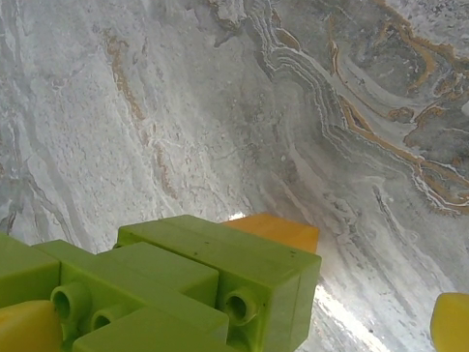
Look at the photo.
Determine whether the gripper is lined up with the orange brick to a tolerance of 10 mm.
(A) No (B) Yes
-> A
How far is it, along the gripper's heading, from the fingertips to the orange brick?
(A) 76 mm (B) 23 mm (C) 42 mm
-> A
